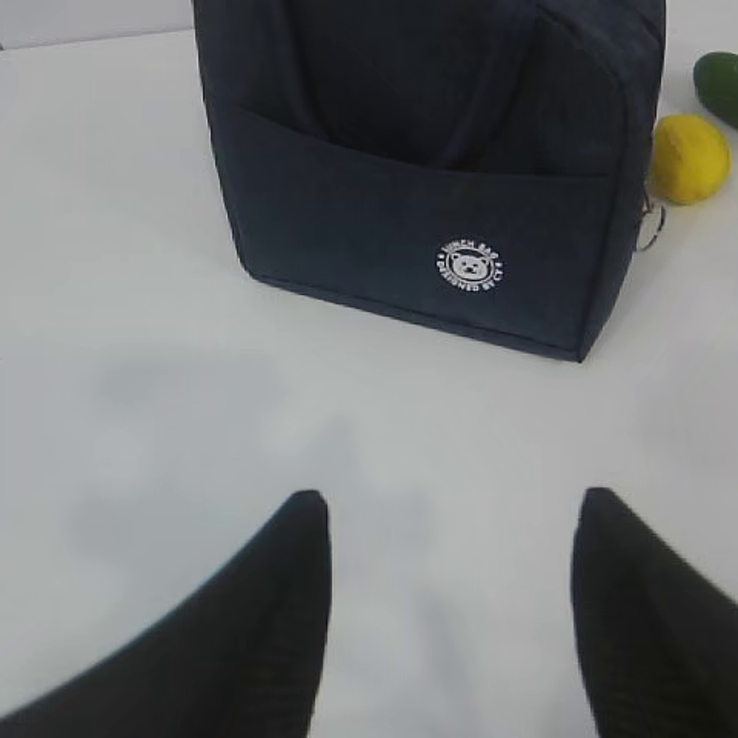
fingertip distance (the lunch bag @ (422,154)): 26.1 cm
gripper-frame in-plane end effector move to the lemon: 15.6 cm right / 1.0 cm up
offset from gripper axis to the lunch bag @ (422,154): 1.1 cm left / 2.9 cm up
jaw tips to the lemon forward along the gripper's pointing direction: 39.5 cm
